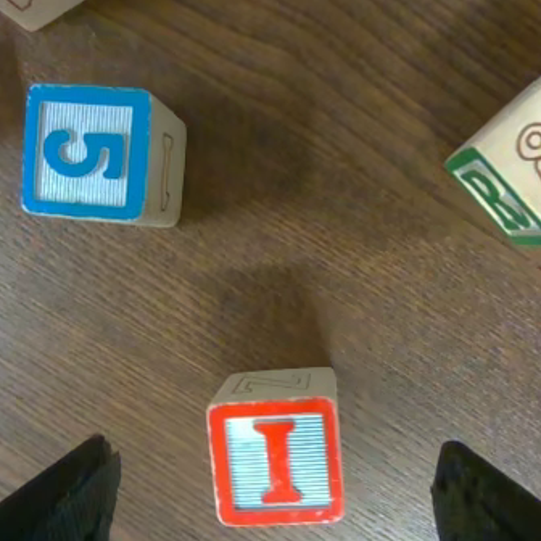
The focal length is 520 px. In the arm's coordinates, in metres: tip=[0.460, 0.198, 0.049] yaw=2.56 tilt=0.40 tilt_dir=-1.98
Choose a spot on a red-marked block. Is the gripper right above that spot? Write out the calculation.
Red-marked block: at (274, 445)
Where the gripper would land: (279, 427)
Gap right in the image ≈ -0.002 m
Gap up in the image ≈ -0.005 m
Image right, in the arm's axes = (cos(yaw), sin(yaw)) = (cos(2.56), sin(2.56)) = (-0.836, 0.549)
Image up, in the arm's axes = (-sin(yaw), cos(yaw)) = (-0.549, -0.836)
Move = gap right · image right + gap up · image up = -0.002 · (-0.836, 0.549) + (-0.005) · (-0.549, -0.836) = (0.004, 0.003) m
Target = tip + move = (0.460, 0.198) + (0.004, 0.003) = (0.464, 0.201) m
Length of the move = √(0.004² + 0.003²) = 0.005 m
Lined up (within 0.02 m)? 0.005 < 0.02, so yes
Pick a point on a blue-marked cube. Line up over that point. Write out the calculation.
Blue-marked cube: at (107, 137)
Where the gripper would land: (279, 427)
Gap right in the image ≈ -0.039 m
Gap up in the image ≈ 0.065 m
Image right, in the arm's axes = (cos(yaw), sin(yaw)) = (cos(2.56), sin(2.56)) = (-0.836, 0.549)
Image up, in the arm's axes = (-sin(yaw), cos(yaw)) = (-0.549, -0.836)
Move = gap right · image right + gap up · image up = -0.039 · (-0.836, 0.549) + 0.065 · (-0.549, -0.836) = (-0.003, -0.076) m
Target = tip + move = (0.460, 0.198) + (-0.003, -0.076) = (0.457, 0.122) m
Length of the move = √((-0.003)² + (-0.076)²) = 0.076 m
Lined up before moving (within 0.02 m)? 0.076 ≥ 0.02, so no
